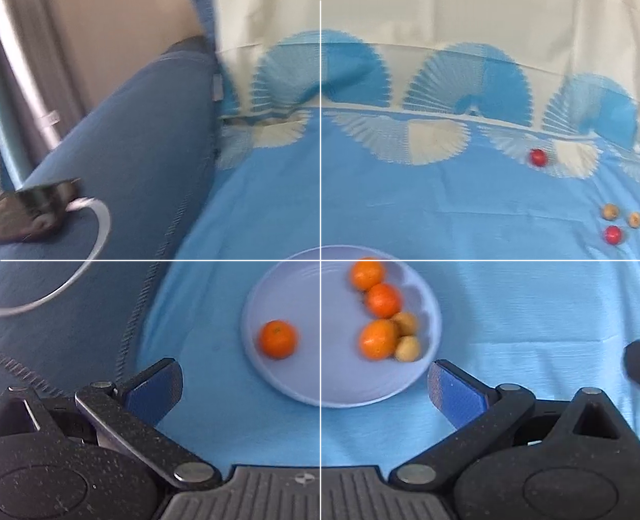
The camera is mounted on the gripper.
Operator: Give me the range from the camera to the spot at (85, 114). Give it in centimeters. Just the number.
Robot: 85.1
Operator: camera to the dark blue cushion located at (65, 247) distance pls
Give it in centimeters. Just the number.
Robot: 27.9
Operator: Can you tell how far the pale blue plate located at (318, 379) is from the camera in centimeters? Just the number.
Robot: 34.4
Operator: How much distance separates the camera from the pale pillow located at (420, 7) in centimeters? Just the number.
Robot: 54.4
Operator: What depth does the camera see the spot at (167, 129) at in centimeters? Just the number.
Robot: 46.6
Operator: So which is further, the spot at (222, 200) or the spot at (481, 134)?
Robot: spot at (481, 134)
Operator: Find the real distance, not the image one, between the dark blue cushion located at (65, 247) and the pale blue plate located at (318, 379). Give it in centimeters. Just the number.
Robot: 26.4
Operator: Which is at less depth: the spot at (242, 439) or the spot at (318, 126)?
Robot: spot at (242, 439)
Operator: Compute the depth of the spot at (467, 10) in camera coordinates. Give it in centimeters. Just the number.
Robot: 53.7
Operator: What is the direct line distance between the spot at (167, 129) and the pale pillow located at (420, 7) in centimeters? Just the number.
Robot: 47.6
